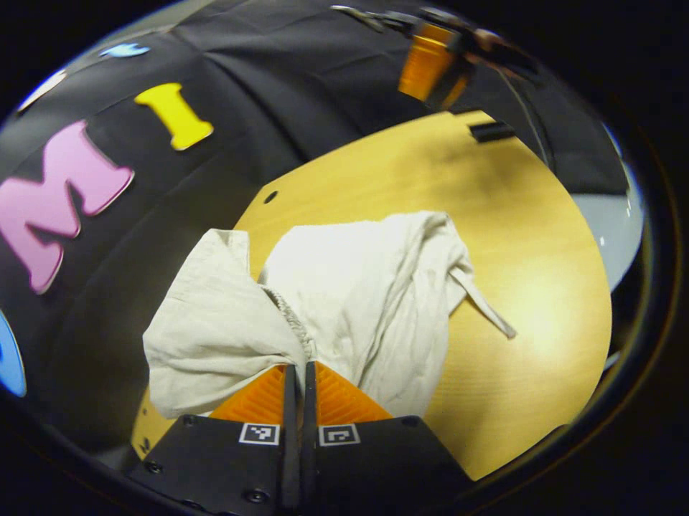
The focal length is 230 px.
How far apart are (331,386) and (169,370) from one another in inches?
4.61

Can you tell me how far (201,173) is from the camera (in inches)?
20.10

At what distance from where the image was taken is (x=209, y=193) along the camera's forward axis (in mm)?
532

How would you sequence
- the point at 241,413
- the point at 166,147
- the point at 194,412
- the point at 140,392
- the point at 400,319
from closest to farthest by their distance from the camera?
1. the point at 241,413
2. the point at 194,412
3. the point at 400,319
4. the point at 140,392
5. the point at 166,147

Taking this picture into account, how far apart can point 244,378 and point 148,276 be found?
0.417 metres

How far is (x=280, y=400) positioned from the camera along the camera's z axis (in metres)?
0.081

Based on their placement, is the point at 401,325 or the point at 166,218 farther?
the point at 166,218

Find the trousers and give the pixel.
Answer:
[340, 300]

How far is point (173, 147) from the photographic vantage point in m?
0.422

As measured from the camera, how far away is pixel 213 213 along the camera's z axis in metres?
0.541

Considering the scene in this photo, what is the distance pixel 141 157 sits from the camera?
0.338m

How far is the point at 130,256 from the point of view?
31.9cm

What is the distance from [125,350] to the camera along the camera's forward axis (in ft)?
0.846

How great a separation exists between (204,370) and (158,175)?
1.802 feet

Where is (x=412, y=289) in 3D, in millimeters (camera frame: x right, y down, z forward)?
(57, 29, 182)

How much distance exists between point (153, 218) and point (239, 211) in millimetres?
282

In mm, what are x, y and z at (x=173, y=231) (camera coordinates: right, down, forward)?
(-394, -75, 424)

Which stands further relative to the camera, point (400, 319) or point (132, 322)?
point (132, 322)
